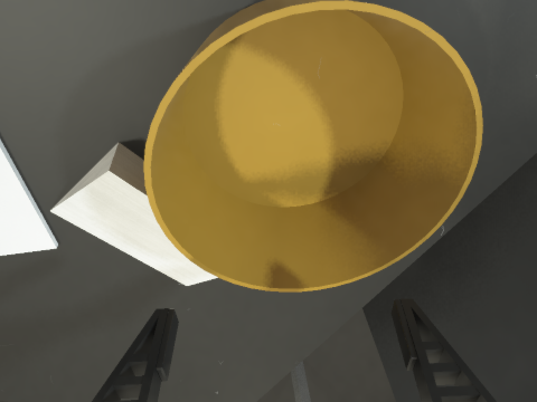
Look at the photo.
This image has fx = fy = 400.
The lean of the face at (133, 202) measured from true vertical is 67 degrees.
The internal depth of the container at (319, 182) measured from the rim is 5 cm.
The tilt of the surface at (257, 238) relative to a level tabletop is 81 degrees.
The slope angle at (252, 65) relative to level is 0 degrees.
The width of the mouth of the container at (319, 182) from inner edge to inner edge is 11 cm.
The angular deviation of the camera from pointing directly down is 39 degrees.
